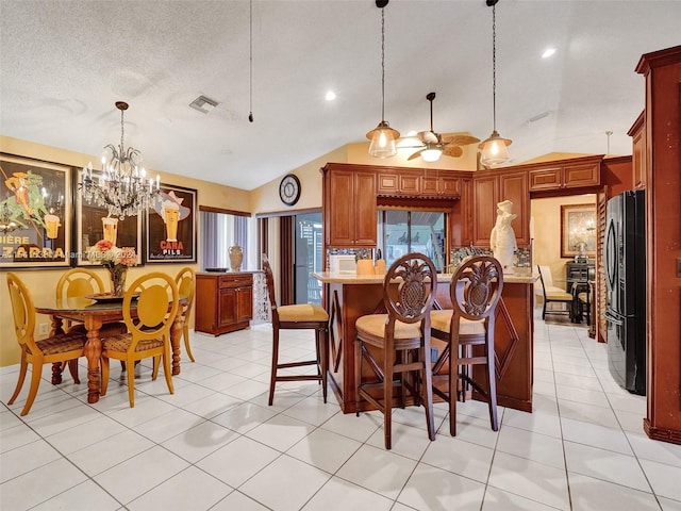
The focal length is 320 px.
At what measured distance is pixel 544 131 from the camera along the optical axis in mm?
5129

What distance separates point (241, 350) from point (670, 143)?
4.25 metres

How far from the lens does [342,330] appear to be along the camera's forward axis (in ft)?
7.95

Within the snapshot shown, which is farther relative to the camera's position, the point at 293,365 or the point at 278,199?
the point at 278,199

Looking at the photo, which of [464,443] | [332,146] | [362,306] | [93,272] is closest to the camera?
[464,443]

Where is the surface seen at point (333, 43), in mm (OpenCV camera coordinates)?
(-58, -1781, 2717)

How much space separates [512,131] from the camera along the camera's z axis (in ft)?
16.4

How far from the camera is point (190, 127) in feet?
11.8

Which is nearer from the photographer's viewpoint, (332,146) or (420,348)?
(420,348)

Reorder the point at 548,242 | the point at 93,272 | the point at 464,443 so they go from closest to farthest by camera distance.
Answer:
the point at 464,443
the point at 93,272
the point at 548,242

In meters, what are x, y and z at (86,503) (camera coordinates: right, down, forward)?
(-1.18, 1.15, 1.50)

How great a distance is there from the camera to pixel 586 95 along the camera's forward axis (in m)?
3.96

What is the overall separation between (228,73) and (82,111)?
4.74 ft

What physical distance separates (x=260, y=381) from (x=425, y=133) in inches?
113

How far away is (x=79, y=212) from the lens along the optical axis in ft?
12.2

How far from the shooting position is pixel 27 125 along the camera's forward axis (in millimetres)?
3102

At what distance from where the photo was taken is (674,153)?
77.2 inches

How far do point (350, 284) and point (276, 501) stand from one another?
134 centimetres

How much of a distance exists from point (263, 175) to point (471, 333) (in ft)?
14.2

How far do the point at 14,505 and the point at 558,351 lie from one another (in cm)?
490

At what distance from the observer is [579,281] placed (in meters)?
5.95

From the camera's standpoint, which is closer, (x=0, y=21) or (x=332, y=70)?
(x=0, y=21)

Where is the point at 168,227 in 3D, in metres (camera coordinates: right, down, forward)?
(-2.47, -0.41, 4.66)
